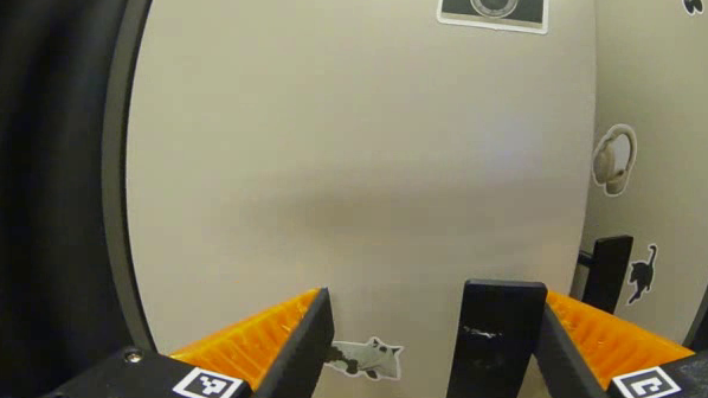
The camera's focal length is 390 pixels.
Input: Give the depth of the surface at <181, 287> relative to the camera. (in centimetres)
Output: Around 18.9cm.
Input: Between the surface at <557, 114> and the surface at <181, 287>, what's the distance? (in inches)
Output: Around 8.3in.
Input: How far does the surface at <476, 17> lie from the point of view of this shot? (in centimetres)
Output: Around 13.6cm.
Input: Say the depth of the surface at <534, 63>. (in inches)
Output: Around 5.3in.
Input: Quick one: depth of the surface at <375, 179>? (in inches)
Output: Around 6.1in.
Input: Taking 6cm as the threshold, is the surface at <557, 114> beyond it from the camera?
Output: Yes.
